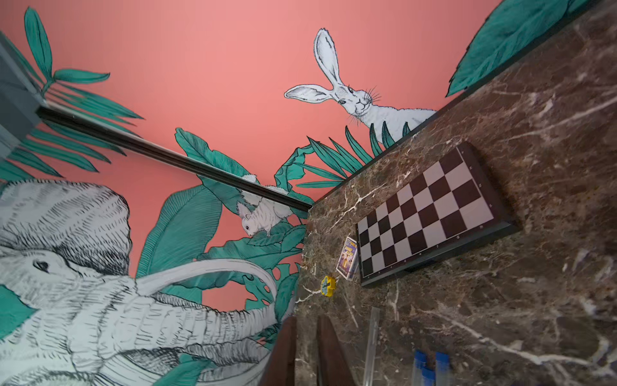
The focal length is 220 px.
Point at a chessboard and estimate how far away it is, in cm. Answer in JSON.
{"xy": [444, 215], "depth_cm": 33.2}
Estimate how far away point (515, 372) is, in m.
0.236
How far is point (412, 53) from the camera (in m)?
0.381
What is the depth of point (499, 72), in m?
0.358
